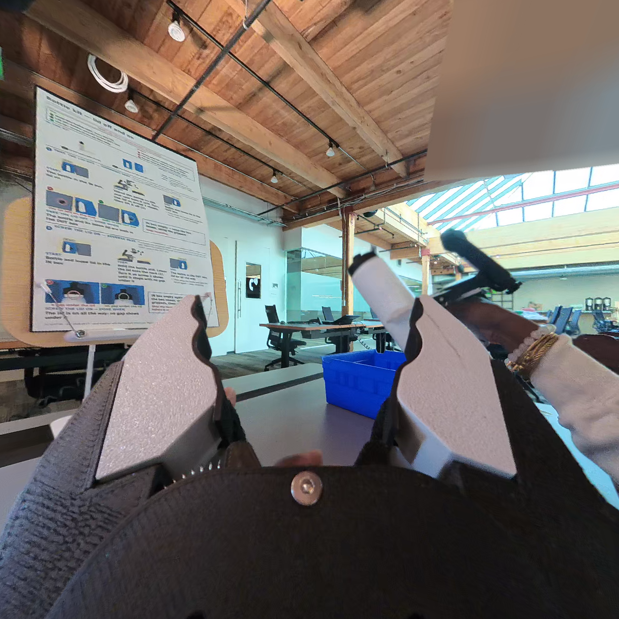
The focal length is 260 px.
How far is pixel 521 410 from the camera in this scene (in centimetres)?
6.7

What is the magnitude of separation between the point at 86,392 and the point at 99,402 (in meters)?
0.507

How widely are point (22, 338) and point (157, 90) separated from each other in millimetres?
3434

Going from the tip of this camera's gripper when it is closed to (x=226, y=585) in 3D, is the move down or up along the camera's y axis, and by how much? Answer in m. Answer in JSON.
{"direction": "down", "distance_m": 0.051}

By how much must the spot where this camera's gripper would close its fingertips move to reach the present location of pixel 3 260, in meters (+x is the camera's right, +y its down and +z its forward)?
(-0.421, -0.057, 0.214)

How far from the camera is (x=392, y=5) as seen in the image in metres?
2.139

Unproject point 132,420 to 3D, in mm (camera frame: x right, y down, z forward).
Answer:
(-45, 28, 66)

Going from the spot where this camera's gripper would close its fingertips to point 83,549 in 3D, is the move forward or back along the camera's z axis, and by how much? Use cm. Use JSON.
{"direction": "back", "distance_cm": 9.9}

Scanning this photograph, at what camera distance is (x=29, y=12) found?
195.2cm

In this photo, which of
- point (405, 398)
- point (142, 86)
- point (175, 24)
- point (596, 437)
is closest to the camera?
point (405, 398)

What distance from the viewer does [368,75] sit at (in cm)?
279.4

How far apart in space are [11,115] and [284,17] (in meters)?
3.716

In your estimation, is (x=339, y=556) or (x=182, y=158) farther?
(x=182, y=158)

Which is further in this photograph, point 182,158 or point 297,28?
point 297,28

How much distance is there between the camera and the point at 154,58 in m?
2.583

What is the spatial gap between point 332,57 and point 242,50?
89.6cm

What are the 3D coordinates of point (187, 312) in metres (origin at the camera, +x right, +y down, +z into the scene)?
(-0.050, 0.001, 0.106)

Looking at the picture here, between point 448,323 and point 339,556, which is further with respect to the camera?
point 448,323

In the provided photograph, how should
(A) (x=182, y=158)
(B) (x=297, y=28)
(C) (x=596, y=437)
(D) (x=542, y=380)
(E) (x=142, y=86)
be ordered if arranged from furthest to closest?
(E) (x=142, y=86)
(B) (x=297, y=28)
(A) (x=182, y=158)
(D) (x=542, y=380)
(C) (x=596, y=437)

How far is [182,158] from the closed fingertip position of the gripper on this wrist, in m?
0.686

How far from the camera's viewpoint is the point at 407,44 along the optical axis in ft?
8.055

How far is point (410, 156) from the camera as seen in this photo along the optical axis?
403.7 cm

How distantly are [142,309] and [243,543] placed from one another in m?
0.514

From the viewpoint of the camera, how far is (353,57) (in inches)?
102.55

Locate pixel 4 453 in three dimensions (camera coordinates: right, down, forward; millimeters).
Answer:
(-414, 195, 352)

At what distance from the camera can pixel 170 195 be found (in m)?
0.571

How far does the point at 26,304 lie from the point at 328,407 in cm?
51.8
